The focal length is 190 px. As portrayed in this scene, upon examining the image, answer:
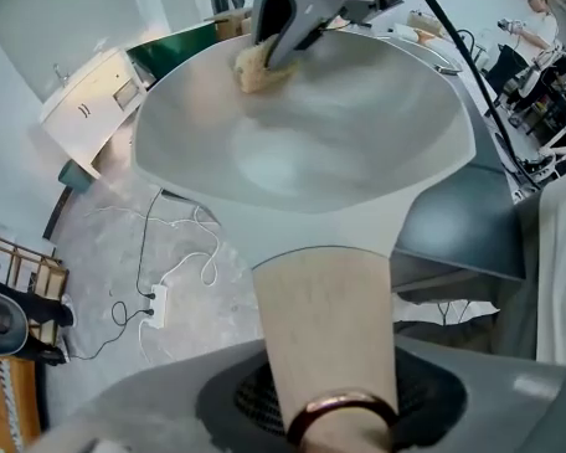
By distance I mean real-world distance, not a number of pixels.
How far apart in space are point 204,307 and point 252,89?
1000 mm

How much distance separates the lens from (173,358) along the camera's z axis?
2.755 ft

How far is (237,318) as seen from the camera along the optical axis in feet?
2.942

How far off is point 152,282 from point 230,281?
48.9 centimetres

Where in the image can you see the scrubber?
(250, 66)

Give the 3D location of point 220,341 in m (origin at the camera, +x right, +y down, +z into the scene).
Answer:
(-0.340, 0.578, 0.863)

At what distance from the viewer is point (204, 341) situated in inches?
34.15

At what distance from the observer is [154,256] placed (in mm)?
1056

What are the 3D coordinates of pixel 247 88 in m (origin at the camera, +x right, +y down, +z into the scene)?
(-0.049, -0.167, 0.204)

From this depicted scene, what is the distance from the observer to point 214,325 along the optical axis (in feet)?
2.920

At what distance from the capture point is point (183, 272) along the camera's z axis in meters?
1.005

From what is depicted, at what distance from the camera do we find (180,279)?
0.990 meters

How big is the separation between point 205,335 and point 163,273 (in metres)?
0.426

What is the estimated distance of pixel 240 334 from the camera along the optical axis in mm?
867
